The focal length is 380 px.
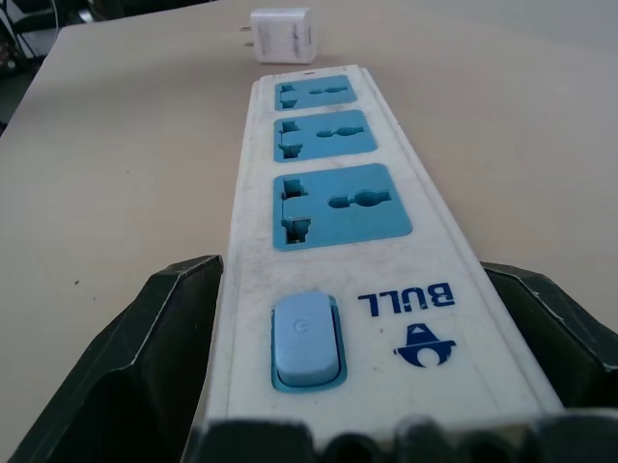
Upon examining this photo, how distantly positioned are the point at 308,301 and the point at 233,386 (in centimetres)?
2.0

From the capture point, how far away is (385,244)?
0.086 meters

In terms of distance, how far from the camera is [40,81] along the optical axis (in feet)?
1.042

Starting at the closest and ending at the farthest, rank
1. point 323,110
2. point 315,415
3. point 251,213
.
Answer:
point 315,415, point 251,213, point 323,110

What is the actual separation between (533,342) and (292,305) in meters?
0.047

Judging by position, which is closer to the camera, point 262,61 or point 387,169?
point 387,169

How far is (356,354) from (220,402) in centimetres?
2.5

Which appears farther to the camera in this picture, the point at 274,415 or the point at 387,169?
the point at 387,169

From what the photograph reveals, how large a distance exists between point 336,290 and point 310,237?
1.7cm

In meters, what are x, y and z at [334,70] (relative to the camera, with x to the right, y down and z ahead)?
(0.014, -0.073, 0.172)

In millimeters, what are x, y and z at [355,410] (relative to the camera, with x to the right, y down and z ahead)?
(8, 29, 61)

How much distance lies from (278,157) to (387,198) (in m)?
0.037

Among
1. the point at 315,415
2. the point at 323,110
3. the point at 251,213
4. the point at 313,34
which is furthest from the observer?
the point at 313,34

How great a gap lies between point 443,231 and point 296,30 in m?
0.234

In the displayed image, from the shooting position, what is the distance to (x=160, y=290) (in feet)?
0.246

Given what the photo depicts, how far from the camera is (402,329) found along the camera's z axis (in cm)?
7.0

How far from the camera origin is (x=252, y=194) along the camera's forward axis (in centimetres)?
10.6

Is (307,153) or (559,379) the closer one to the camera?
(559,379)

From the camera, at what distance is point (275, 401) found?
0.063 metres

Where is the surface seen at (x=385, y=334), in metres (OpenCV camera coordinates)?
(0.015, 0.019, 0.070)

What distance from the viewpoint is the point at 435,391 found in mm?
62

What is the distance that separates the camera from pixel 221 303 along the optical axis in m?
0.077

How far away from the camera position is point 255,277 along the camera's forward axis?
8.2cm
